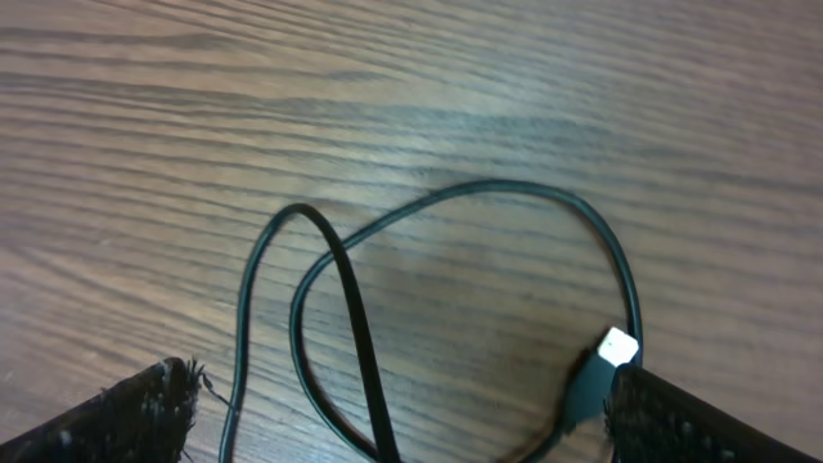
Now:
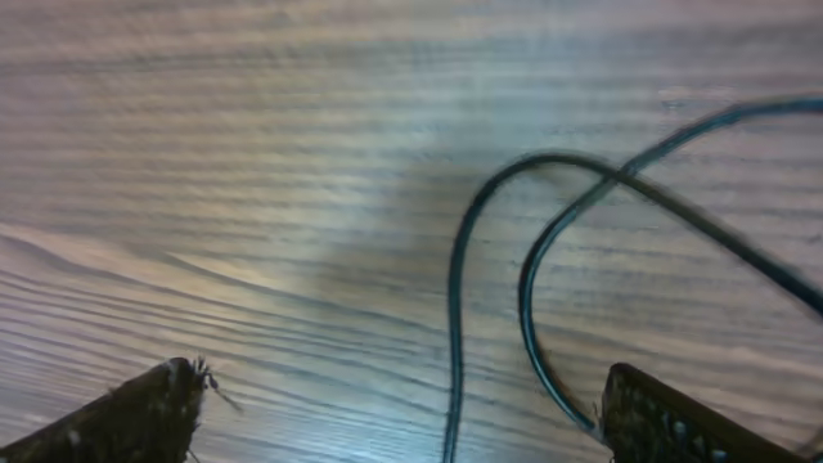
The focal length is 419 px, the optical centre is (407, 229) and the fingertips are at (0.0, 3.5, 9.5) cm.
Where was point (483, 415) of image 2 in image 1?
[260, 408]
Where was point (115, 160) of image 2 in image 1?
out of view
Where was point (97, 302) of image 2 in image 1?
out of view
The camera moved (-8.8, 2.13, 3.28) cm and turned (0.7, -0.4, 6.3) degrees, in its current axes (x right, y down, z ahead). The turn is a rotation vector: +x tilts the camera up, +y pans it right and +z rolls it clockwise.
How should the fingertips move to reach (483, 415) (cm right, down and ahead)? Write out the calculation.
In image 1: (260, 408)
Lens distortion: small
Corrected for the turn = (260, 408) rotated by (-0.7, 0.4, -6.3) degrees = (283, 429)
Shift in x = 283 − 483 = -200 px
Pixels from centre = 283 − 407 = -124 px
Depth = (focal length × move right − pixels from centre × move ahead) / shift = (419 × (-8.8) − (-124) × 3.28) / (-200) = (-3687.2 − (-406.72)) / (-200) = -3280.48 / (-200) = 16.4 cm
Right of the camera = (x − centre x) × depth / focal length = (483 − 407) × 16.4 / 419 = 3.0 cm
Down from the camera = (y − centre y) × depth / focal length = (415 − 229) × 16.4 / 419 = 7.3 cm
Offset = (right, down, depth) − fingertips = (3.0, 7.3, 16.4) − (0.0, 3.5, 9.5) = (3.0, 3.8, 6.9) cm
Between the fingers? no
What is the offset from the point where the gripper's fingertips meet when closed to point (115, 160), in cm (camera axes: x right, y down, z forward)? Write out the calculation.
In image 1: out of view, so can't triangulate
Estimated depth ≈ 17.0 cm
Right of the camera ≈ -12.0 cm
Down from the camera ≈ -2.9 cm
Offset = (right, down, depth) − fingertips = (-12.0, -2.9, 17.0) − (0.0, 3.5, 9.5) = (-12.0, -6.4, 7.5) cm
Between the fingers? no
